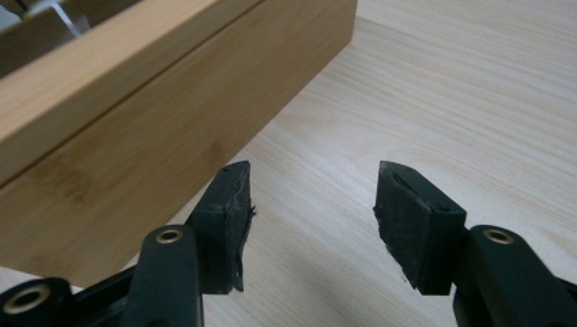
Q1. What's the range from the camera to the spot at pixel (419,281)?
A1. 7.3 cm

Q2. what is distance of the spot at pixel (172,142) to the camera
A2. 12.9 cm

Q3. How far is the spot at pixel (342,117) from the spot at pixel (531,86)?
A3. 13.0 cm

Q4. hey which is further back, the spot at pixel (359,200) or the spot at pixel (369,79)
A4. the spot at pixel (369,79)

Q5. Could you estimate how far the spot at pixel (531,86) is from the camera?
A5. 19.6 cm

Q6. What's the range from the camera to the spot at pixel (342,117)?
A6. 18.8 cm

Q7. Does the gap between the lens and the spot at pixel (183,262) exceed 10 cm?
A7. no

